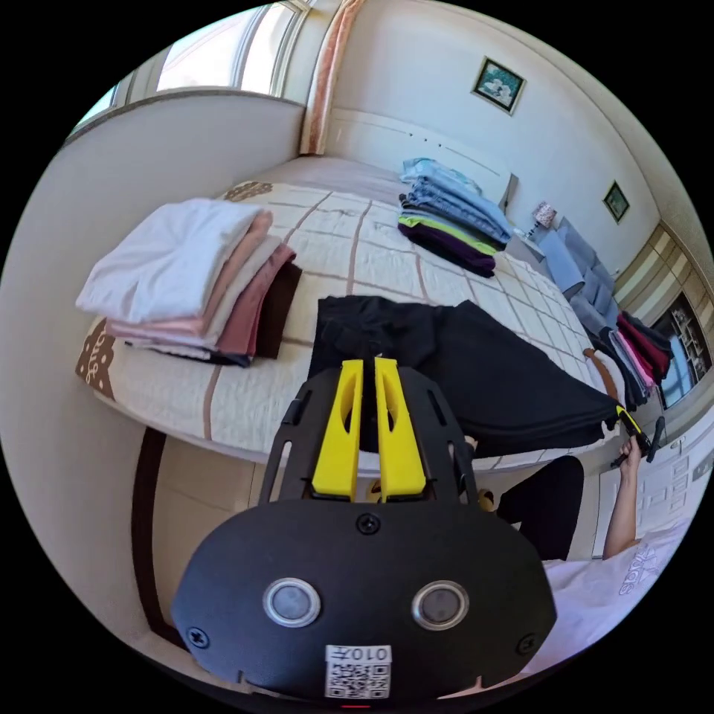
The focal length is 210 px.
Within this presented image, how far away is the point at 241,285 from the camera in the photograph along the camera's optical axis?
23.3 cm

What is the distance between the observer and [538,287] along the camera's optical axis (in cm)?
77.8

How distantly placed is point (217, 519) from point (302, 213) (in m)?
1.171

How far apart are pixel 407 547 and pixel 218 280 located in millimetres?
275

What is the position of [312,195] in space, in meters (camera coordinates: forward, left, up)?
(0.671, 0.186, 0.681)

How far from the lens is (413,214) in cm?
55.0

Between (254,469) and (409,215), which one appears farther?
(254,469)

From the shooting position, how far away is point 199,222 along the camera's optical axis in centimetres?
22.2

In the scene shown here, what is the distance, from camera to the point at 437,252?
0.600 metres

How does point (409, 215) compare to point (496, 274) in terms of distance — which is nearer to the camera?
point (409, 215)

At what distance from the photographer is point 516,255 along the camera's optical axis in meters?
0.921

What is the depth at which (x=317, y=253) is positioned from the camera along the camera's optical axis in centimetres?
46.9

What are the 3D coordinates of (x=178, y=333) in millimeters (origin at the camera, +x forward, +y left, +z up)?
(188, 209, 35)

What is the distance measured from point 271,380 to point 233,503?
0.712 metres

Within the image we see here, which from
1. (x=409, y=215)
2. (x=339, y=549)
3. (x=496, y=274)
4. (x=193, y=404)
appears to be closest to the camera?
(x=339, y=549)

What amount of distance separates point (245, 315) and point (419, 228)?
23.65 inches

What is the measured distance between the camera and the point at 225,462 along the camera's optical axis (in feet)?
2.238

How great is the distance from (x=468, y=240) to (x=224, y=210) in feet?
2.236

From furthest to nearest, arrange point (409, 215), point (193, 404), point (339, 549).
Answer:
point (409, 215) → point (193, 404) → point (339, 549)

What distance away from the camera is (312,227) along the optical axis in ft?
1.740

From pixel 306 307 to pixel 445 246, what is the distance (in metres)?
0.521

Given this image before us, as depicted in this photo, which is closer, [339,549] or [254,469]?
[339,549]

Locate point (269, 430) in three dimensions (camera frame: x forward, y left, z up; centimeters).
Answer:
(28.0, 12.9, -9.7)
